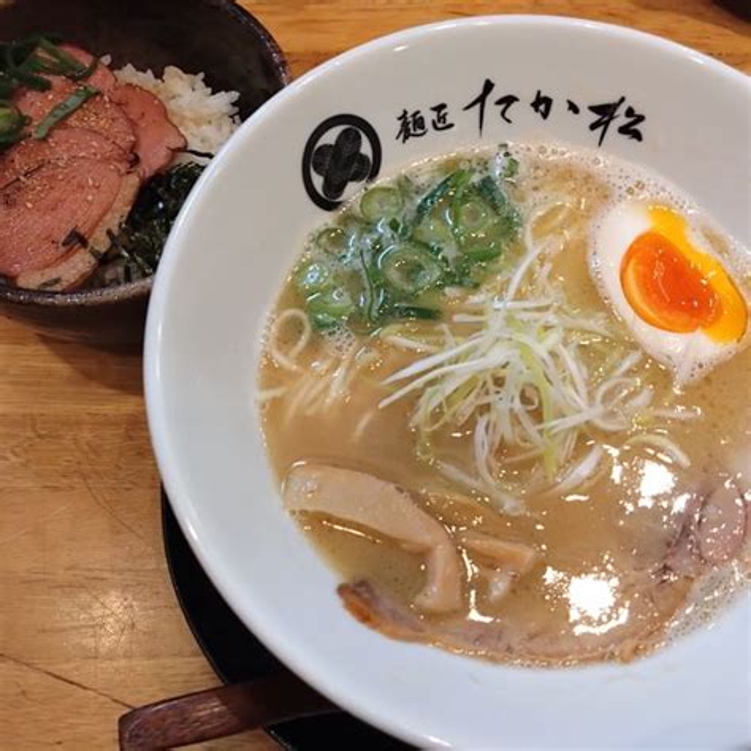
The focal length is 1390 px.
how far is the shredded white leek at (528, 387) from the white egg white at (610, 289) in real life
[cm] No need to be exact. 5 cm
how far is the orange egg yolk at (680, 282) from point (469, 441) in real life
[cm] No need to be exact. 8 cm
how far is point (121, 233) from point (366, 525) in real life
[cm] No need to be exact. 12 cm
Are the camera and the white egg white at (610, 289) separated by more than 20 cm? Yes
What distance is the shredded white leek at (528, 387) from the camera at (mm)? 366 mm
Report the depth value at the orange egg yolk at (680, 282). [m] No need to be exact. 0.39 m
